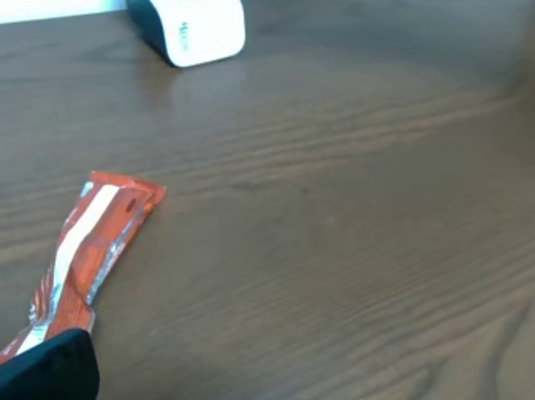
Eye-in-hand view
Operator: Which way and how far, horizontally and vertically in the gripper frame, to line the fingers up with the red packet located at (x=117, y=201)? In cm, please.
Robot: left: 15.2 / down: 9.9
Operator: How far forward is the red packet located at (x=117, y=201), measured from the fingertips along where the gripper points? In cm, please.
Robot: 24.1
